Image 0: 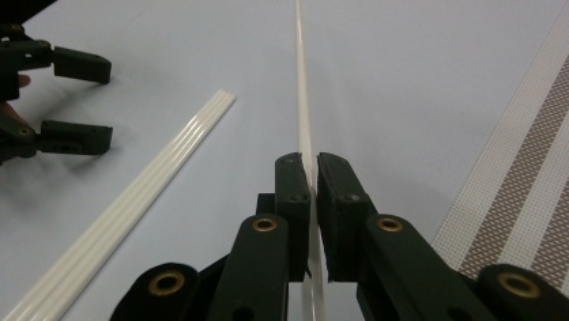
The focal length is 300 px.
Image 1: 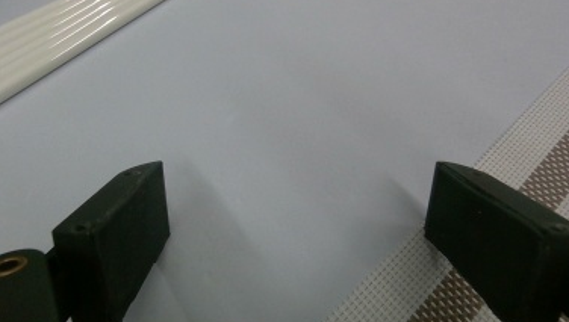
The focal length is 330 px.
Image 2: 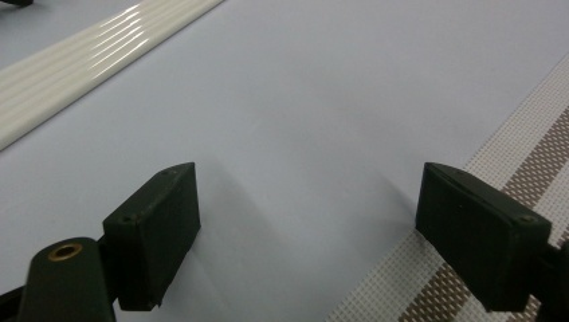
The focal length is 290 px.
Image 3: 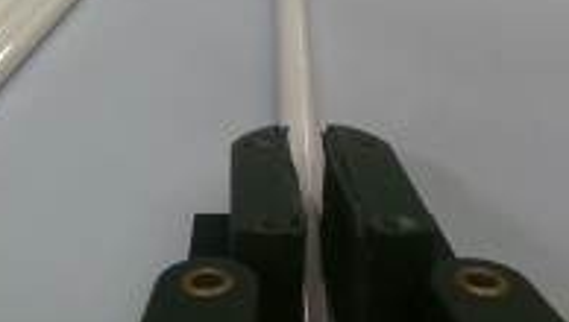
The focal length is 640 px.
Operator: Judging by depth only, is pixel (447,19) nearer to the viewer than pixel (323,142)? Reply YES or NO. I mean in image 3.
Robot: NO
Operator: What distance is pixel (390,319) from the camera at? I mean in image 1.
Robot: approx. 91 mm
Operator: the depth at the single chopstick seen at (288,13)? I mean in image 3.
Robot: approx. 138 mm
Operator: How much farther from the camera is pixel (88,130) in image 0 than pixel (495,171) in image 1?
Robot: 83 mm
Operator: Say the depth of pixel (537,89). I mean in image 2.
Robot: approx. 133 mm
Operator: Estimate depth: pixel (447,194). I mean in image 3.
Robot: approx. 114 mm
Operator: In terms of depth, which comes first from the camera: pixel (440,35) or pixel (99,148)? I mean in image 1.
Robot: pixel (99,148)
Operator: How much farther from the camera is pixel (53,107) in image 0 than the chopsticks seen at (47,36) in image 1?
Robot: 130 mm
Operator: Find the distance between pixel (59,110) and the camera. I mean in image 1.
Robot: approx. 118 mm
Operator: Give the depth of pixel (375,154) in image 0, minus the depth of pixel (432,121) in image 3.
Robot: 50 mm
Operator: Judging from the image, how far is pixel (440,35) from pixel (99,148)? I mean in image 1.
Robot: approx. 146 mm
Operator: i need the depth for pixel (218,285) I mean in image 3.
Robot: approx. 70 mm
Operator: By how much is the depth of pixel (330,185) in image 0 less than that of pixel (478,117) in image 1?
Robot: 43 mm
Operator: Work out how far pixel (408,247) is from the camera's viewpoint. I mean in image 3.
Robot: approx. 73 mm
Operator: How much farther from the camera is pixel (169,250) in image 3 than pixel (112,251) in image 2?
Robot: 52 mm
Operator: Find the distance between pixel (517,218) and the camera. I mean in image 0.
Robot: approx. 138 mm
